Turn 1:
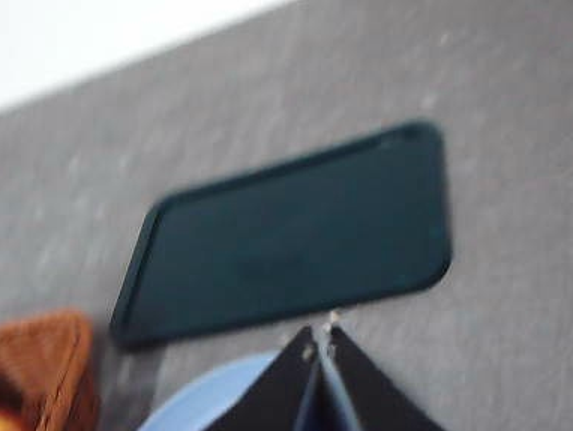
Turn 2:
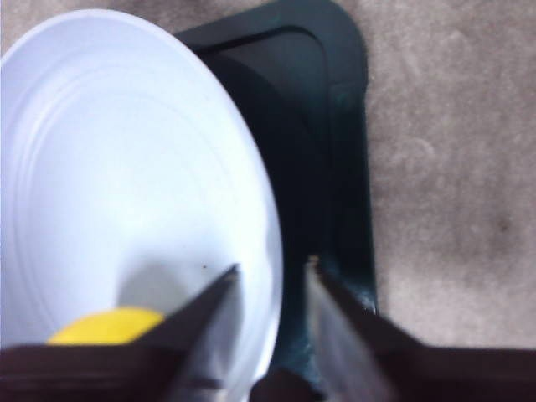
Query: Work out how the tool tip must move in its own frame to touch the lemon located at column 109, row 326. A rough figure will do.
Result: The arm brings its fingertips to the lemon located at column 109, row 326 by translating the gripper 7 cm to the left, 3 cm down and 2 cm forward.
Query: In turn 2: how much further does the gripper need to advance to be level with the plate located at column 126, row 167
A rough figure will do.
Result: Projected onto the approach axis, the distance from the fingertips to the plate located at column 126, row 167 comes to 7 cm.
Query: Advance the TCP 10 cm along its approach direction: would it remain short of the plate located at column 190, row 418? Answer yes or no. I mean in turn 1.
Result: yes
